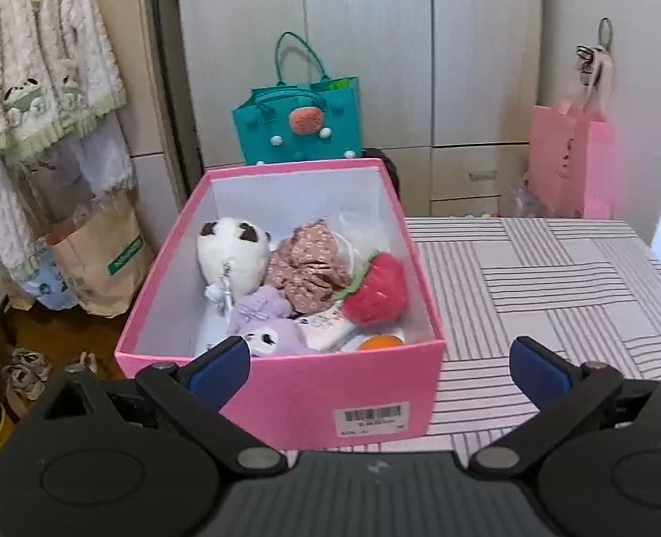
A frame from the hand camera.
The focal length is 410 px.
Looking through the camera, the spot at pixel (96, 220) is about 43 in away.
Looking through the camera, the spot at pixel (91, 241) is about 42 in away.
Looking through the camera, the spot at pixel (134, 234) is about 49 in away.
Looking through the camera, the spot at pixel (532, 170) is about 40 in away.
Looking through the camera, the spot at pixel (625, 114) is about 26 in away.
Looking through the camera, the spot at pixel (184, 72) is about 43 in away.
